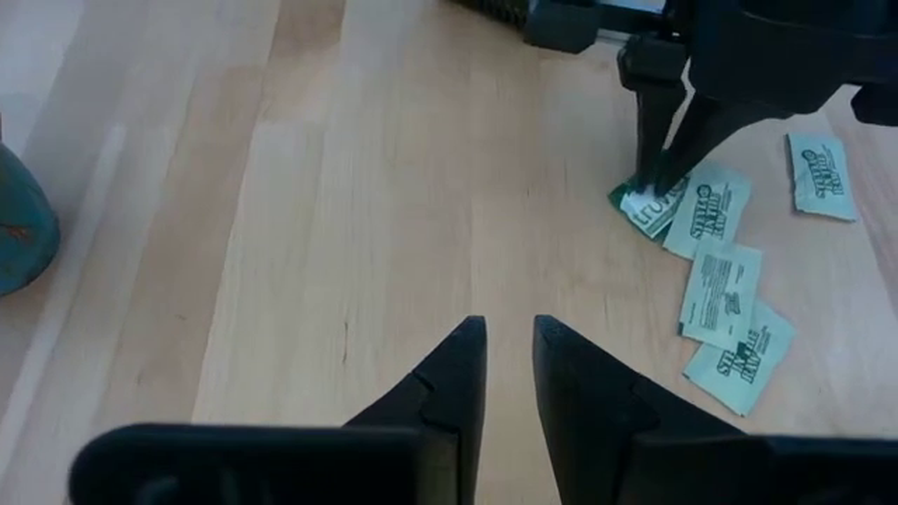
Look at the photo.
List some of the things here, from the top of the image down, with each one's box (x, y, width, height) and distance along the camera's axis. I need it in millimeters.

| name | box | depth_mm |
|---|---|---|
| light green tea packet | [789, 133, 68, 89] | 280 |
| light green tea packet | [664, 160, 88, 100] | 275 |
| light green tea packet | [679, 238, 83, 113] | 252 |
| light green tea packet | [683, 300, 113, 117] | 236 |

